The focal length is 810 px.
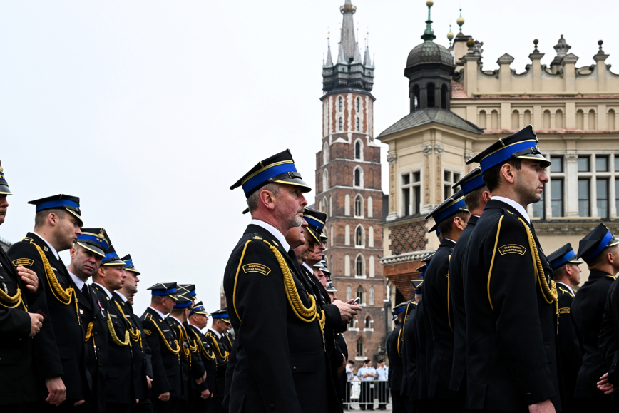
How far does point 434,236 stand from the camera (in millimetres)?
30423

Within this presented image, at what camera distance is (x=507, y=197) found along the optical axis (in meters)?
4.79

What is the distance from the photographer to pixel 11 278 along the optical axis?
5802 millimetres

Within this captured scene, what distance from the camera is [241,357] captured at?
462 centimetres

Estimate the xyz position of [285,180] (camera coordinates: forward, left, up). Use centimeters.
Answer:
(487, 14, 16)

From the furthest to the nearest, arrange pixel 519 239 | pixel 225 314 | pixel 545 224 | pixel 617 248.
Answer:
pixel 545 224 > pixel 225 314 > pixel 617 248 > pixel 519 239

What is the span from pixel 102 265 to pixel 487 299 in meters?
6.34

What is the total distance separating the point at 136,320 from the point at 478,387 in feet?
21.7

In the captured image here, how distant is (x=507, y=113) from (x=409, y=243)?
6.54m

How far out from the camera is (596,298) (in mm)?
7489

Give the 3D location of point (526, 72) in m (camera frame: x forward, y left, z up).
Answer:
(32.30, -8.68, 5.36)

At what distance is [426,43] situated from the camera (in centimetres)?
3285

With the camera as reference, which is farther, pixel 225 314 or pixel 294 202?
pixel 225 314

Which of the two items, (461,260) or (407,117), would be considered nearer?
(461,260)

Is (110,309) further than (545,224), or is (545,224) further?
(545,224)

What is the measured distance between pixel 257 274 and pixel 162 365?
23.4 feet

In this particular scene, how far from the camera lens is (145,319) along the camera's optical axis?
39.5ft

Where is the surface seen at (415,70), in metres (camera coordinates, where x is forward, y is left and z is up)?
(32.63, -4.26, 5.49)

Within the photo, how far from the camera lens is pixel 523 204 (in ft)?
15.8

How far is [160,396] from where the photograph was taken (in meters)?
10.9

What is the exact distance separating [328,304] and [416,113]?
27.2 m

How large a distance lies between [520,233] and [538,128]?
1114 inches

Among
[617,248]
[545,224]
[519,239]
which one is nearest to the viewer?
[519,239]
